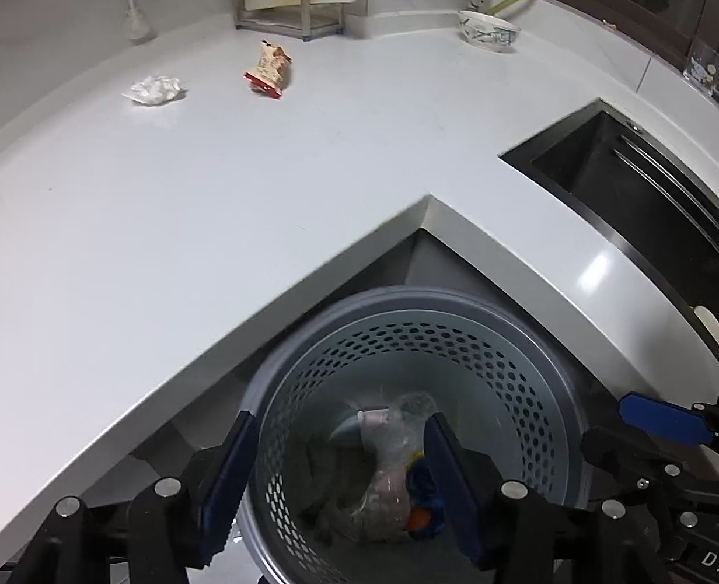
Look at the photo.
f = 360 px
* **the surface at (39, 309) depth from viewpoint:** 17.6 cm
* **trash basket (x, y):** (529, 358)
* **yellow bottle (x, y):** Not visible
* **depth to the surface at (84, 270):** 19.6 cm
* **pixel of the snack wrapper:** (270, 69)
